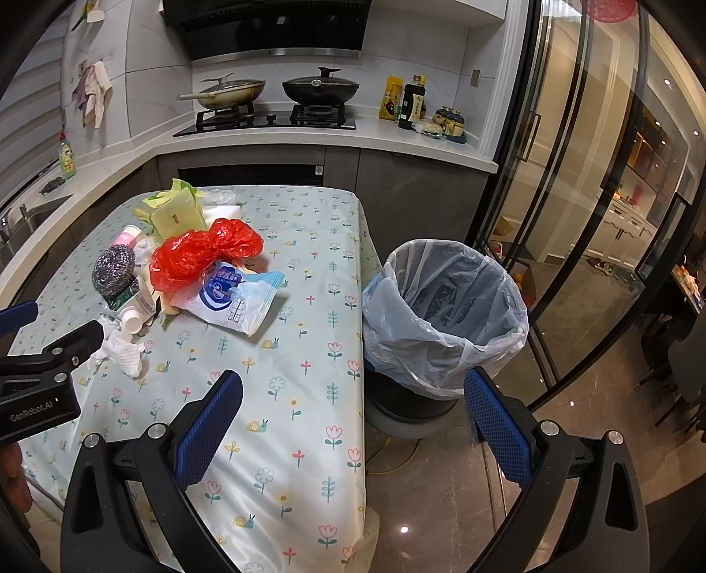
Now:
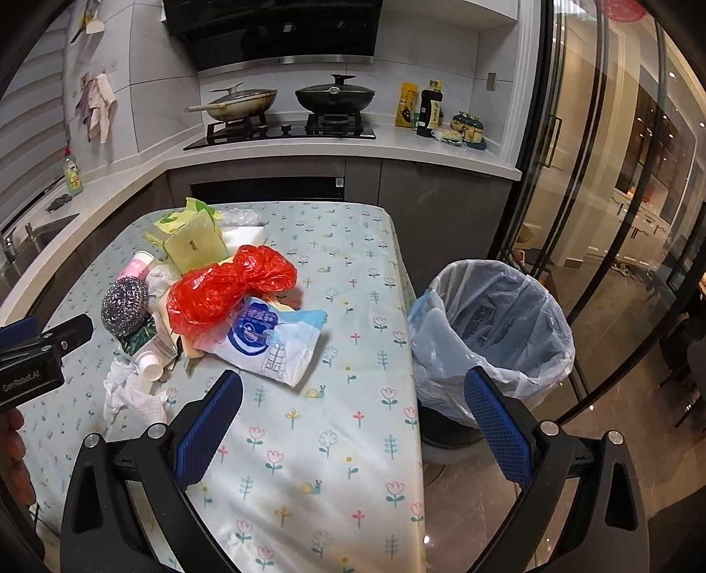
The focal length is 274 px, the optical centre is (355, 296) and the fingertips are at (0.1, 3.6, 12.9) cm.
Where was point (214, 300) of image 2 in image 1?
[189, 260]
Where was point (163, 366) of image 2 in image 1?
[143, 321]
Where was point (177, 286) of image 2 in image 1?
[158, 248]
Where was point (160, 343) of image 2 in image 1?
[141, 299]
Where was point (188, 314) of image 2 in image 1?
[166, 272]
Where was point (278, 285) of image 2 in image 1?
[245, 252]
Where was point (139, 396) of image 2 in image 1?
[120, 344]
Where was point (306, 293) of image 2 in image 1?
[272, 262]
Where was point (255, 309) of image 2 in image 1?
[224, 271]
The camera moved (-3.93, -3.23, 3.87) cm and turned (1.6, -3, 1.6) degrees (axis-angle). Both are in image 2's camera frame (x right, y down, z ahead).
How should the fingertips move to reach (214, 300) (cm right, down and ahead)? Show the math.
Match in image 1: (189, 260)
Lens distortion: too large to triangulate
Depth: about 24.7 cm
Right of the camera: about -14.0 cm
Down from the camera: about 0.4 cm
From the fingertips = (right, down, depth) - fingertips = (-14.0, 0.4, 24.7) - (0.1, 3.6, 12.9) = (-14.1, -3.2, 11.8) cm
Between the fingers? no
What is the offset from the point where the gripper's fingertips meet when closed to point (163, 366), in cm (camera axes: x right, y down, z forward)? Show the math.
Match in image 1: (143, 321)
Lens distortion: too large to triangulate
Depth: about 25.4 cm
Right of the camera: about -22.3 cm
Down from the camera: about 8.2 cm
From the fingertips = (right, down, depth) - fingertips = (-22.3, 8.2, 25.4) - (0.1, 3.6, 12.9) = (-22.4, 4.6, 12.5) cm
Between the fingers? no
